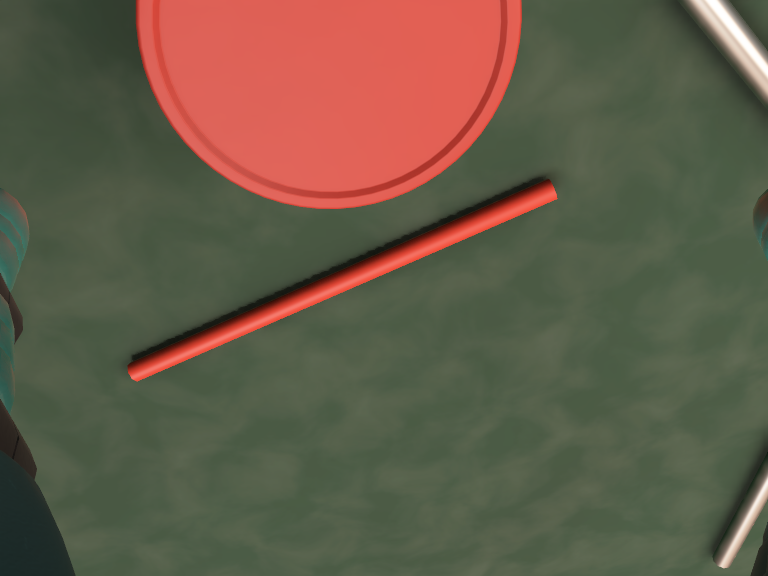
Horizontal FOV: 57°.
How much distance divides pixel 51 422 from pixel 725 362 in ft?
1.459

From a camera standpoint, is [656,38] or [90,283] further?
[90,283]

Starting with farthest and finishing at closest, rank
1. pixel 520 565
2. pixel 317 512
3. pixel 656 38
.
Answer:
pixel 520 565 > pixel 317 512 > pixel 656 38

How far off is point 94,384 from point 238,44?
27.0 cm

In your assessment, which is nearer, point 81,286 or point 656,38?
point 656,38

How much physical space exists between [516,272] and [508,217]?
0.049 metres

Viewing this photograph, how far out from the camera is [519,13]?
23.2cm

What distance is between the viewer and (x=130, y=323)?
40.0 centimetres

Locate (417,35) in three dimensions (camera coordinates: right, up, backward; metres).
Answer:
(0.011, 0.083, -0.233)

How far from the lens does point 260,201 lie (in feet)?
1.196

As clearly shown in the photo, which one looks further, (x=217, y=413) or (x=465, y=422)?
(x=465, y=422)

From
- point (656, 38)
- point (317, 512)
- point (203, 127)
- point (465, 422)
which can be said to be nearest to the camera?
point (203, 127)

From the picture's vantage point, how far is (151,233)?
0.367 m

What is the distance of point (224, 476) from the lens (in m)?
0.489

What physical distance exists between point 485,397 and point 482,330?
0.060 metres

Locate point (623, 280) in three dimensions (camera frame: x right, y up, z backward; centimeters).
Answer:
(14.6, 0.5, -43.0)

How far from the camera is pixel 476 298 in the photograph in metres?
0.423

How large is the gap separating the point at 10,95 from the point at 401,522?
15.66 inches

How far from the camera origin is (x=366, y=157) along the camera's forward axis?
0.257 meters

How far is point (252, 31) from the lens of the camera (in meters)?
0.226

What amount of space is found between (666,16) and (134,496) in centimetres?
43.8

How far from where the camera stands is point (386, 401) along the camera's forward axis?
466mm

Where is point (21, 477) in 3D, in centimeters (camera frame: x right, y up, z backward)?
(-3.8, -2.0, -7.4)
